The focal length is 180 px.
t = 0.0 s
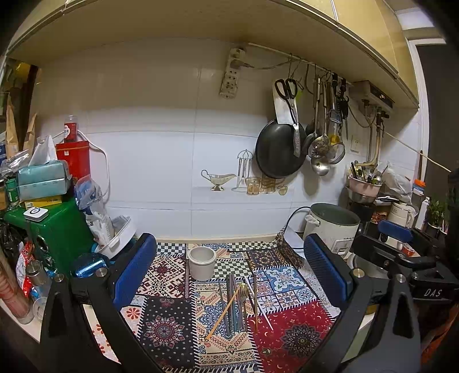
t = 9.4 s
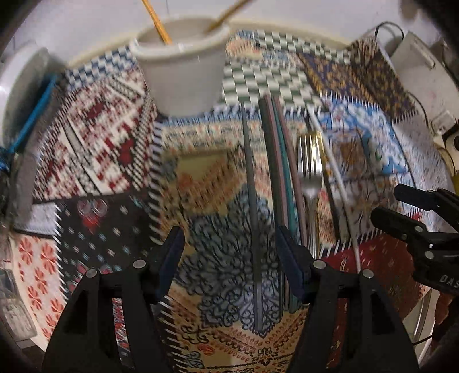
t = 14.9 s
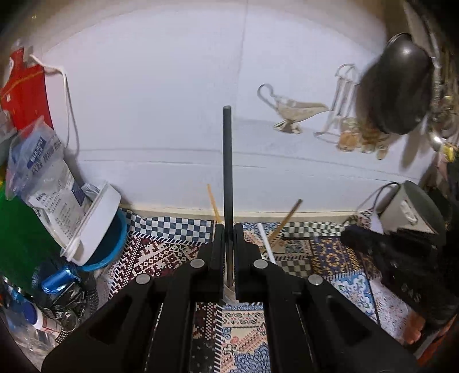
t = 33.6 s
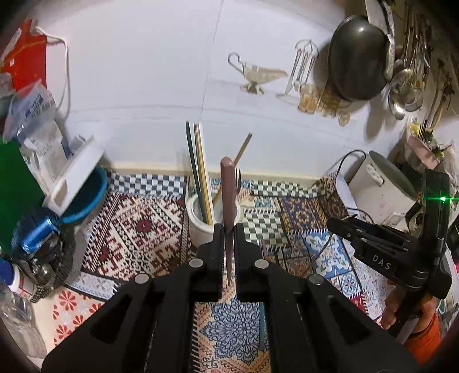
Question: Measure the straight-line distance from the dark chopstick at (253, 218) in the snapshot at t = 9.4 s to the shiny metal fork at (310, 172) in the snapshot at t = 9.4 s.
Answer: Looks like 2.9 in.

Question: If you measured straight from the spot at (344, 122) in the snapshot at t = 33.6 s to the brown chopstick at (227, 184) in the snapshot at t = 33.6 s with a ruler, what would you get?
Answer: ~19.0 in

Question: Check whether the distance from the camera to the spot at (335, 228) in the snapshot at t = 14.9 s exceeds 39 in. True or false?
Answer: False

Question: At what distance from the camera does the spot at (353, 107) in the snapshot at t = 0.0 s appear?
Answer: That's 27.7 in.

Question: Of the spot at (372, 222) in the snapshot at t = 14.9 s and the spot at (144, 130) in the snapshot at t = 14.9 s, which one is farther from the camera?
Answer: The spot at (372, 222) in the snapshot at t = 14.9 s.

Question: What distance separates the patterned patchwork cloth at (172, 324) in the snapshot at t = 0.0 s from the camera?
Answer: The patterned patchwork cloth at (172, 324) in the snapshot at t = 0.0 s sits about 13.1 in away.

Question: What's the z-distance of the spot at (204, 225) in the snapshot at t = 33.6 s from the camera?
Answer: Maybe 10.5 in.

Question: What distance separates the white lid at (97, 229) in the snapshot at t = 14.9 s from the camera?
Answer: I'd say 8.5 in.

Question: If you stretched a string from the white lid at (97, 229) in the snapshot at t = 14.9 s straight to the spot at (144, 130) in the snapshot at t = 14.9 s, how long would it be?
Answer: Around 7.4 in.

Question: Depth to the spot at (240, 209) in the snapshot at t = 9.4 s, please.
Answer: 6.0 in or so.

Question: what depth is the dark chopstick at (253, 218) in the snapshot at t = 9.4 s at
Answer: 6.0 in or so.

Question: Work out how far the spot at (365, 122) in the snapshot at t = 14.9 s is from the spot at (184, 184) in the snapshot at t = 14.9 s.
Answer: It's about 16.1 in.

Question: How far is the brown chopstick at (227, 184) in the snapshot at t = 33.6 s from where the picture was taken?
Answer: 3.9 in or so.

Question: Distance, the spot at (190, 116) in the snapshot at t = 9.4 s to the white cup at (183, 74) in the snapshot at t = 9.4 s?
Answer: ~2.3 in

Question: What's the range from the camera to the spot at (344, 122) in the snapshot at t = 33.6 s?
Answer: 16.0 in or so.

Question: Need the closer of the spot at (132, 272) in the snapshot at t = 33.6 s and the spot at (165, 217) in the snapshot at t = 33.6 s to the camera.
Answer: The spot at (132, 272) in the snapshot at t = 33.6 s is closer to the camera.

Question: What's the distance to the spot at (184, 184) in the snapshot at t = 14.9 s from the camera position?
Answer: 14.2 in.

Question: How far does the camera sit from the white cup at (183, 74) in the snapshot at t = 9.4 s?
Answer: Close to 4.7 in.

